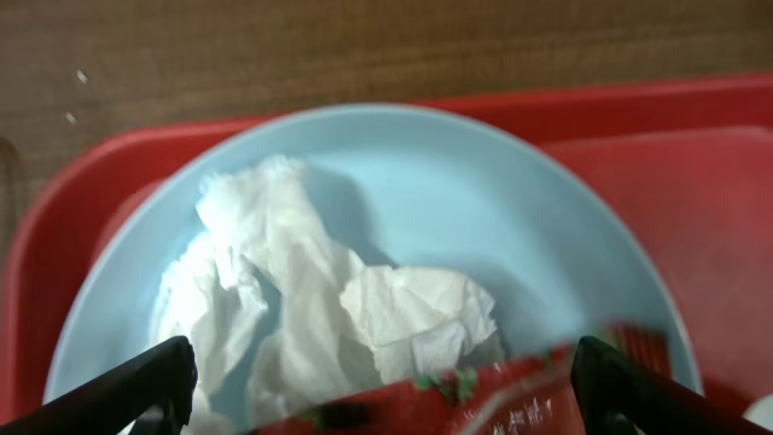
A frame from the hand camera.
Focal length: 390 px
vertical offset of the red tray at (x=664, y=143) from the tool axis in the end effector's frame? Up 3.3 cm
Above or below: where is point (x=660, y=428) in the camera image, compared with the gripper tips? Below
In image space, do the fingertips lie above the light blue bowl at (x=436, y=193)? No
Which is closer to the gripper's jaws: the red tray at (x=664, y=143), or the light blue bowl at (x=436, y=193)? The light blue bowl
